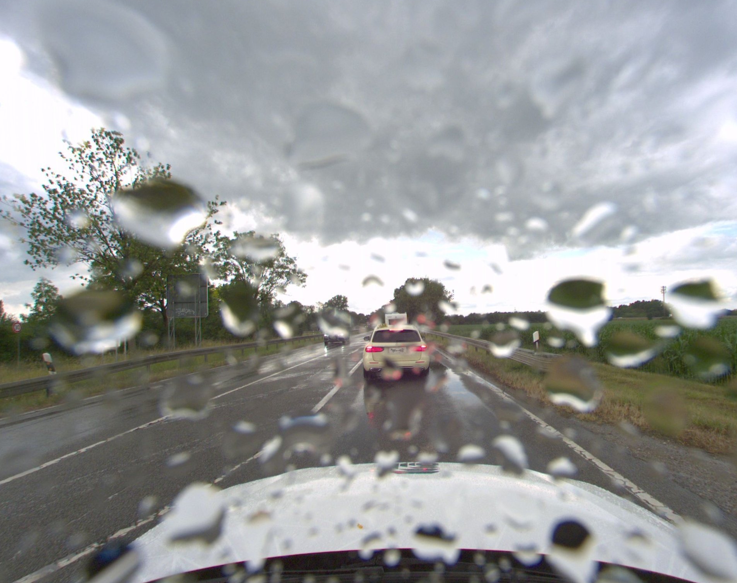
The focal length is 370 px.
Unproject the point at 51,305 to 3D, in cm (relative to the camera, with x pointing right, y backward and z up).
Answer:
(-2582, -3336, -131)

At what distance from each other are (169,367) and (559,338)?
21.7 meters

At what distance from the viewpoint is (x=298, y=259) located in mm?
41072

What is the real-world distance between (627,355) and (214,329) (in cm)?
5623

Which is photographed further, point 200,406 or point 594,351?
point 594,351

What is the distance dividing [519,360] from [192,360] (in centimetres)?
1600

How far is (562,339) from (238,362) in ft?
62.8

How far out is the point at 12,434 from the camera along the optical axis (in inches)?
238

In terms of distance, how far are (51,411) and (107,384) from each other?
427cm

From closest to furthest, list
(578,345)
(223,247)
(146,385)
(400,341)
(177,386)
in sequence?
(400,341) → (177,386) → (146,385) → (578,345) → (223,247)

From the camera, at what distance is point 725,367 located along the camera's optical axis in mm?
11000

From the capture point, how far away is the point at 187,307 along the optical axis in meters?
24.9

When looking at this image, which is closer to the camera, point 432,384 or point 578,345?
point 432,384

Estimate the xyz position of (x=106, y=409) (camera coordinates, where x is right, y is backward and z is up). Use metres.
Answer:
(-5.18, -7.84, -2.34)

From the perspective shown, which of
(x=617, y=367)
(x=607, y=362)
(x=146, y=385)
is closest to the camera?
(x=146, y=385)

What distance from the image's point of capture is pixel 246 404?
7.39 metres

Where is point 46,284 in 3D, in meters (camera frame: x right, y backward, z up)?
(-26.18, -33.53, 0.40)

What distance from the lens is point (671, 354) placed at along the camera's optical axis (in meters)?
13.1

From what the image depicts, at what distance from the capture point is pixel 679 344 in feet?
41.8

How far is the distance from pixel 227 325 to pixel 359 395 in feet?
195

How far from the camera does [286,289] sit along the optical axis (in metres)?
35.7

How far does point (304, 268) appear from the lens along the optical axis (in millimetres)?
38394
